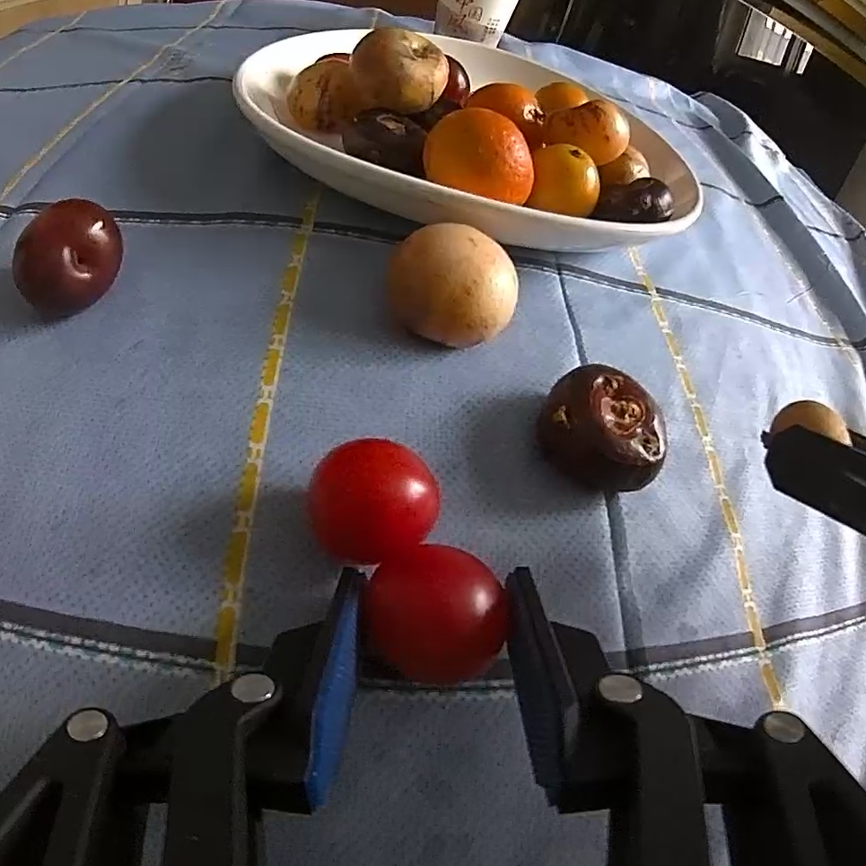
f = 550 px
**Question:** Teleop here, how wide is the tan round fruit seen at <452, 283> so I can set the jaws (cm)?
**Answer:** I'd estimate 4.4 cm.

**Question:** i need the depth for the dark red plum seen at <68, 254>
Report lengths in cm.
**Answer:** Approximately 13.9 cm.

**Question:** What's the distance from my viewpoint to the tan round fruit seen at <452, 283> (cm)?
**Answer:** Around 16.6 cm.

